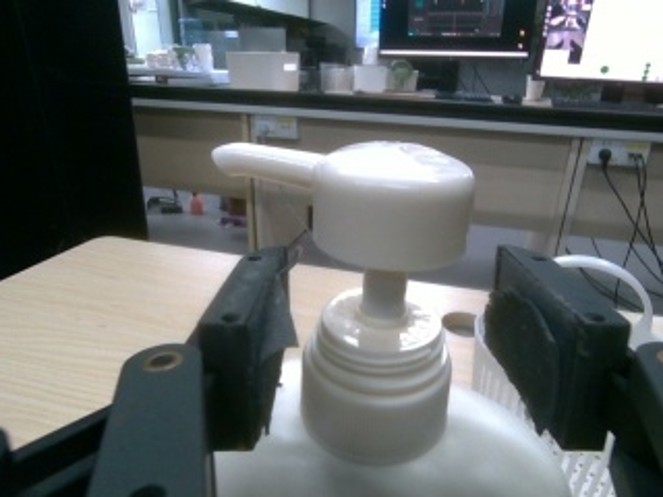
Q1. What's the range from the camera to the surface at (322, 450)?
A1. 0.3 ft.

Q2. camera distance: the basket at (587, 473) less than the surface at (402, 458)? True or false?
A2. False.

Q3. Camera distance of the surface at (639, 259)?
A3. 5.3 ft.

Q4. Find the distance between the surface at (496, 112) and the camera.
A4. 3.4 ft.

